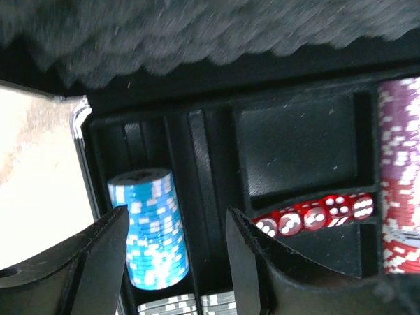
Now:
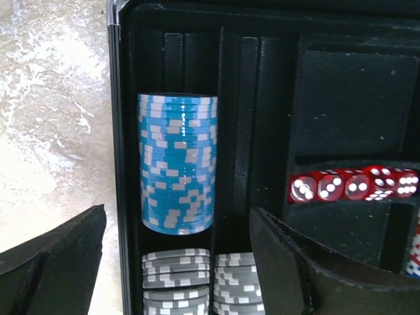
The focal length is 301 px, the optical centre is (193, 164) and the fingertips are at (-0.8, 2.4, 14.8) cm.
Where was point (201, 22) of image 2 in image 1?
[148, 117]
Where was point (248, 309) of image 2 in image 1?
out of view
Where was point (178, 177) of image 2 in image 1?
[147, 245]
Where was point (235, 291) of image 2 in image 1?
out of view
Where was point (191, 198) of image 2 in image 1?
[162, 258]
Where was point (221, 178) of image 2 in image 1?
[192, 231]
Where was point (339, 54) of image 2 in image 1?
[277, 108]
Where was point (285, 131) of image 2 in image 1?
[239, 184]
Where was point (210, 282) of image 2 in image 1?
out of view
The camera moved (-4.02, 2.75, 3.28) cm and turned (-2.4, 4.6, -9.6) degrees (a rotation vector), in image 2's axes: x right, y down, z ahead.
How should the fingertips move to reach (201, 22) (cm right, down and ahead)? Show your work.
Same point in image 1: (148, 117)
Lens distortion: small
Without the rotation = (148, 117) rotated by (2.4, -4.6, 9.6) degrees = (132, 94)
Shift in y = 94 - 22 = 72 px
Pixels from centre = 94 - 164 = -70 px
Depth = (focal length × move down - pixels from centre × move ahead) / shift = (301 × 2.75 - (-70) × 3.28) / 72 = (827.75 - (-229.6)) / 72 = 1057.35 / 72 = 14.7 cm
Right of the camera = (x - centre x) × depth / focal length = (201 - 193) × 14.7 / 301 = 0.4 cm
Down from the camera = (y - centre y) × depth / focal length = (22 - 164) × 14.7 / 301 = -6.9 cm
From the fingertips = (right, down, depth) - fingertips = (0.4, -6.9, 14.7) - (-0.8, 2.4, 14.8) = (1.2, -9.3, -0.1) cm
Would closing now pinch that exact spot? no
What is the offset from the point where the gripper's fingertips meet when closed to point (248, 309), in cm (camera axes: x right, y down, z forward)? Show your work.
Same point in image 1: out of view, so can't triangulate
Estimated depth ≈ 17.5 cm
Right of the camera = (x - centre x) × depth / focal length = (248 - 193) × 17.5 / 301 = 3.2 cm
Down from the camera = (y - centre y) × depth / focal length = (309 - 164) × 17.5 / 301 = 8.4 cm
From the fingertips = (right, down, depth) - fingertips = (3.2, 8.4, 17.5) - (-0.8, 2.4, 14.8) = (4.0, 6.0, 2.7) cm
Would closing now pinch that exact spot? no
